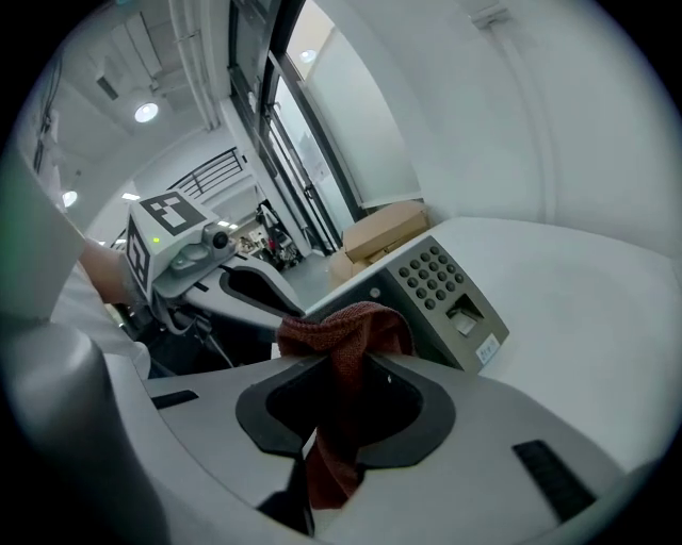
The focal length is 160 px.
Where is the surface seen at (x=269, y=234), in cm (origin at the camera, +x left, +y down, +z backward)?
(175.7, -79.3, -336.9)

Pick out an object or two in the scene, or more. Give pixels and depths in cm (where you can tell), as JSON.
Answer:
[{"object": "white table", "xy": [581, 320]}, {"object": "red cloth", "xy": [346, 329], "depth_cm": 9.3}]

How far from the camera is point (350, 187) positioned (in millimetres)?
1294

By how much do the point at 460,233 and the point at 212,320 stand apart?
48.4 centimetres

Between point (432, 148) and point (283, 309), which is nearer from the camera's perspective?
point (283, 309)

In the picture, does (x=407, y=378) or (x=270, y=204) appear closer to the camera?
(x=407, y=378)

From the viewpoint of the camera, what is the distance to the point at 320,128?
1.057m

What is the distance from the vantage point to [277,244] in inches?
131.72

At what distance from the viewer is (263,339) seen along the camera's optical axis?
127 mm

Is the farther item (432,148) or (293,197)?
(293,197)

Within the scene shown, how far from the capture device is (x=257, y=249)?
359.0 centimetres

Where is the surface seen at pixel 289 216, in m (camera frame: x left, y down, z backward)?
(1.315, -1.212, -3.439)

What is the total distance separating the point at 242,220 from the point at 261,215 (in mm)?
1135

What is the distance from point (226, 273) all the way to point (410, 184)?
1.014 m

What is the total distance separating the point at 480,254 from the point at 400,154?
81.4 centimetres

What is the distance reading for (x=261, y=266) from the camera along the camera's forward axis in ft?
0.560

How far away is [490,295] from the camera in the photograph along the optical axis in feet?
0.618

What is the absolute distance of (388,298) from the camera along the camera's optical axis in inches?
5.45
